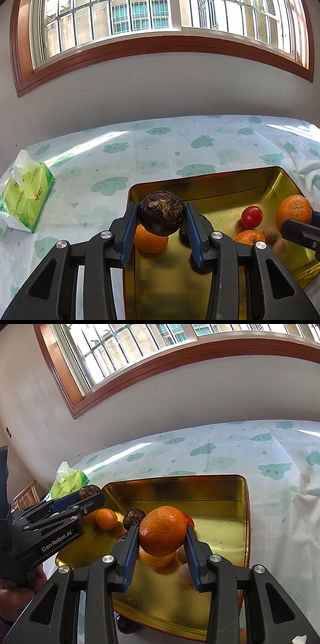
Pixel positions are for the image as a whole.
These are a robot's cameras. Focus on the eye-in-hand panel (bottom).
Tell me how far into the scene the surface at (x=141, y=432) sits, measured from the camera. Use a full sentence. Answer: In camera coordinates, the surface at (x=141, y=432) has a depth of 69.0 centimeters.
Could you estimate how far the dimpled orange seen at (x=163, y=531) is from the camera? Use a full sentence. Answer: Relative to the camera, the dimpled orange seen at (x=163, y=531) sits at a depth of 10.0 centimeters.
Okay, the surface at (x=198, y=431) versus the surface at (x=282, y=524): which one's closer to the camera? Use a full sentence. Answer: The nearer to the camera, of the surface at (x=198, y=431) and the surface at (x=282, y=524), is the surface at (x=282, y=524).
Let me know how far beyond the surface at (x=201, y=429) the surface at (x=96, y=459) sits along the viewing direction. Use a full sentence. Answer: Measured from the camera, the surface at (x=96, y=459) sits behind the surface at (x=201, y=429) by 14.9 centimeters.
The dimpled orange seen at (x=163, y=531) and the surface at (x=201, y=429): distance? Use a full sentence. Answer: The dimpled orange seen at (x=163, y=531) and the surface at (x=201, y=429) sit about 41.1 centimeters from each other.
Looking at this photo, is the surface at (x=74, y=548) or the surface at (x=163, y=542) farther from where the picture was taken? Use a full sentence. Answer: Given the surface at (x=74, y=548) and the surface at (x=163, y=542), the farther one from the lens is the surface at (x=74, y=548).
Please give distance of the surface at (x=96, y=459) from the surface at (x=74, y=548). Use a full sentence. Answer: The real-world distance between the surface at (x=96, y=459) and the surface at (x=74, y=548) is approximately 45.2 centimeters.
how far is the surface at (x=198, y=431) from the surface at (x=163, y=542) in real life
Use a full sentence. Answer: Measured point to point, the surface at (x=163, y=542) and the surface at (x=198, y=431) are 40.5 centimeters apart.
